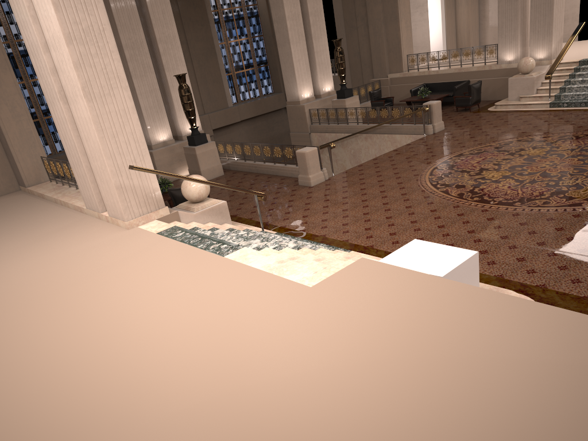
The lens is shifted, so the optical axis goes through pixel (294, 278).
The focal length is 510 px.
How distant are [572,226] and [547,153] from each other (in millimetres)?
4090

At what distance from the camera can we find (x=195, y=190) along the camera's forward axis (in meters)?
8.67

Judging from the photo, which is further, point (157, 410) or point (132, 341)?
point (132, 341)

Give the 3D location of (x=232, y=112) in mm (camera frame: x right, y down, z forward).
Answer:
(-2806, -7631, 23211)

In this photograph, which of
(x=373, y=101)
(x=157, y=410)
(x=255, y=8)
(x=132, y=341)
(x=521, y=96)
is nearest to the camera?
(x=157, y=410)

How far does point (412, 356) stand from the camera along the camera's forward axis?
3.70 meters

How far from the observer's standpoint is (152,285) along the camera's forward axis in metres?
5.75

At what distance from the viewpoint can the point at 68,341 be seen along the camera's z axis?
489 centimetres

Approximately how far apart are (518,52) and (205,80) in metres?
12.8

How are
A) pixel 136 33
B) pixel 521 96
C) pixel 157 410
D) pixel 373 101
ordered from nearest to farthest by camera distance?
pixel 157 410 < pixel 136 33 < pixel 521 96 < pixel 373 101

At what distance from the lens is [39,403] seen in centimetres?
402

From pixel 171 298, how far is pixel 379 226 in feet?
14.8

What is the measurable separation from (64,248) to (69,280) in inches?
58.1

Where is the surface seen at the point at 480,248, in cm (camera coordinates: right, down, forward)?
(269, -43, 727)

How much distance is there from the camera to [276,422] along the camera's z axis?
131 inches

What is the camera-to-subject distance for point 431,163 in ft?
38.3

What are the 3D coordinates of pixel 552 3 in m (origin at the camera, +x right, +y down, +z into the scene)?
(7.56, -8.07, 14.81)

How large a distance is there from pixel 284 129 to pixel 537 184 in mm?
18657

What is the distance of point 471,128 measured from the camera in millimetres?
14044

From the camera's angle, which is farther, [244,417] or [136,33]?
[136,33]

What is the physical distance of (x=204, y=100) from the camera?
22531 mm

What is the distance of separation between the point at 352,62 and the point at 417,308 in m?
19.5

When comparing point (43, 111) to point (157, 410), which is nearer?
point (157, 410)
